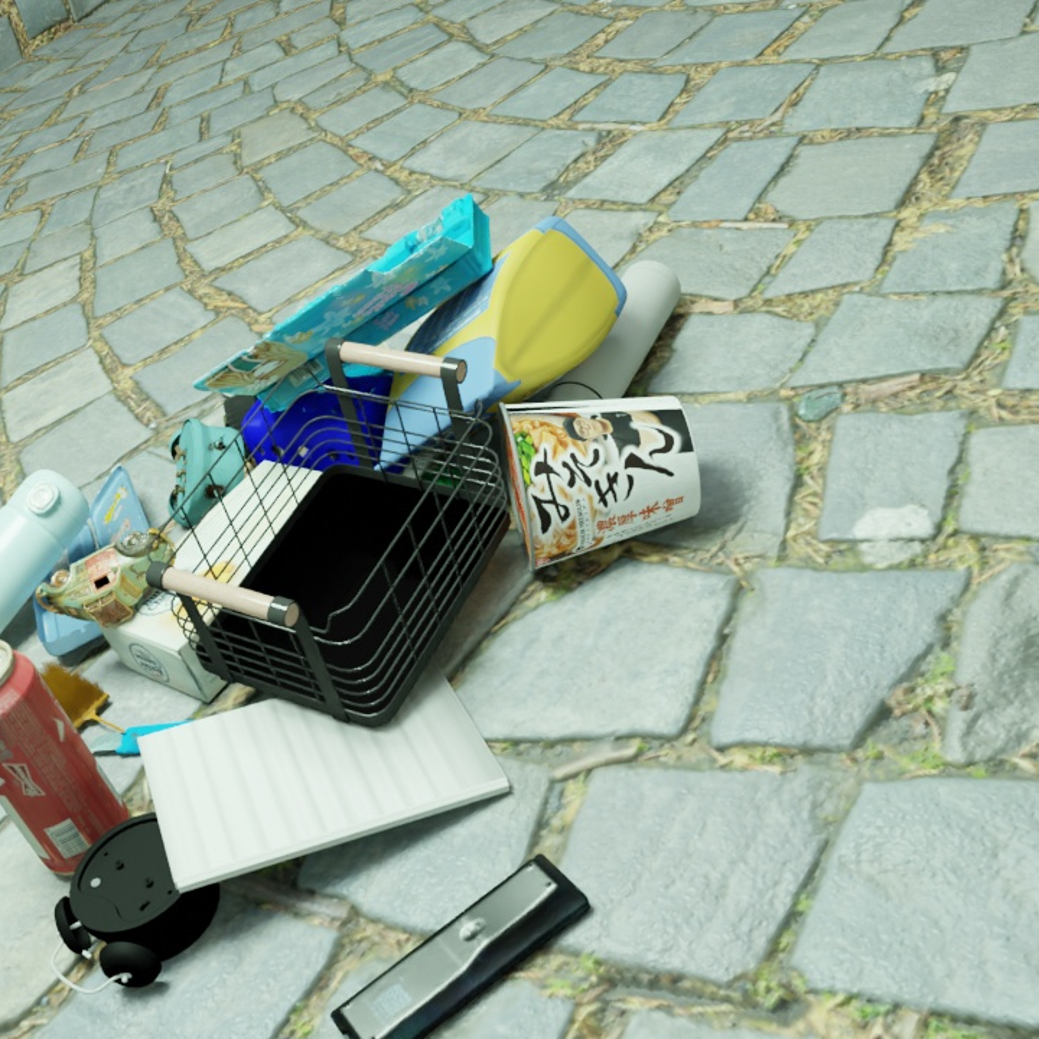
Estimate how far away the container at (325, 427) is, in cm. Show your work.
Endpoints: (244, 448), (387, 413)
Actual size ≈ 12.6 cm
Size in pixels = √((387 − 244)² + (448 − 413)²) = 147 px
Focal length ≈ 1320 px
Distance = focal length × actual size / size in pixels = 1320 × 12.6 / 147 = 113.1 cm
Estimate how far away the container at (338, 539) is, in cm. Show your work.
Endpoints: (465, 360), (217, 677)
Actual size ≈ 27.5 cm
Size in pixels = √((465 − 217)² + (677 − 360)²) = 402 px
Distance = focal length × actual size / size in pixels = 1320 × 27.5 / 402 = 90.3 cm
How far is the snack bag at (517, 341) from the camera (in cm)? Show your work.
Endpoints: (379, 465), (609, 266)
Actual size ≈ 23.8 cm
Size in pixels = √((609 − 379)² + (465 − 266)²) = 304 px
Distance = focal length × actual size / size in pixels = 1320 × 23.8 / 304 = 103.3 cm
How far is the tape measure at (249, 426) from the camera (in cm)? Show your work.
Endpoints: (251, 395), (251, 466)
Actual size ≈ 6.5 cm
Size in pixels = 466 − 395 = 71 px
Distance = focal length × actual size / size in pixels = 1320 × 6.5 / 71 = 120.8 cm
